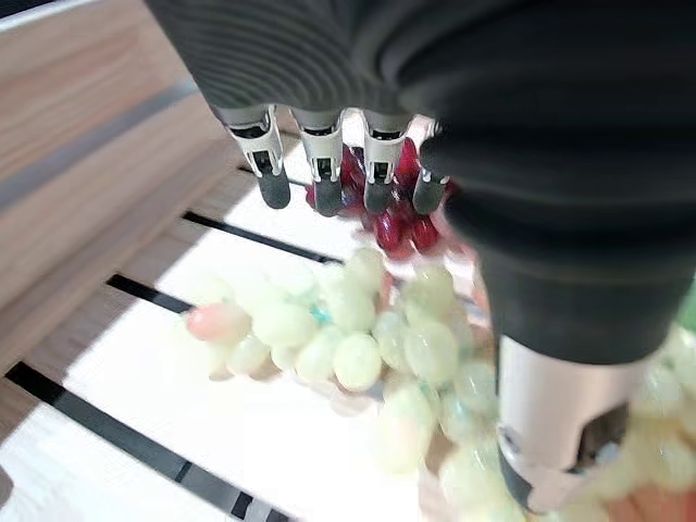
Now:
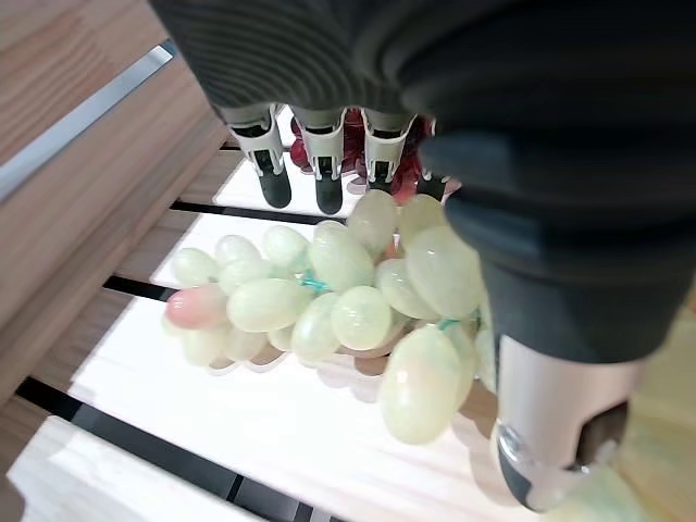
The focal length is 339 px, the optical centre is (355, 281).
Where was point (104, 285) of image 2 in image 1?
[107, 282]
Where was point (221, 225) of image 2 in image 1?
[228, 243]
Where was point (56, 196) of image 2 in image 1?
[80, 193]
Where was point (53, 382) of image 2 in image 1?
[47, 371]
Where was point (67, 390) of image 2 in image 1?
[61, 381]
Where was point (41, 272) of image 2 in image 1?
[50, 261]
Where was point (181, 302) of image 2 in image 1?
[200, 317]
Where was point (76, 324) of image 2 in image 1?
[75, 316]
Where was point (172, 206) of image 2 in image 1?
[182, 215]
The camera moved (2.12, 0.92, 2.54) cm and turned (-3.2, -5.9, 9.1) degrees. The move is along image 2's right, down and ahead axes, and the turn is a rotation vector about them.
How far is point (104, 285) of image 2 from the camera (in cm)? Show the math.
Same point in image 1: (107, 282)
Lens distortion: small
Without the rotation = (107, 282) rotated by (3.2, 5.9, -9.1) degrees = (159, 298)
Shift in x = 159 - 104 = 55 px
Pixels from centre = 159 - 355 = -196 px
Depth = (focal length * move right - pixels from centre * move ahead) / shift = (339 * 2.12 - (-196) * 2.54) / 55 = (718.68 - (-497.84)) / 55 = 1216.52 / 55 = 22.1 cm
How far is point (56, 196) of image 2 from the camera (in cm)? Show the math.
Same point in image 1: (80, 193)
Lens distortion: small
Without the rotation = (80, 193) rotated by (3.2, 5.9, -9.1) degrees = (120, 219)
Shift in x = 120 - 56 = 64 px
Pixels from centre = 120 - 355 = -235 px
Depth = (focal length * move right - pixels from centre * move ahead) / shift = (339 * 2.12 - (-235) * 2.54) / 64 = (718.68 - (-596.9)) / 64 = 1315.58 / 64 = 20.6 cm
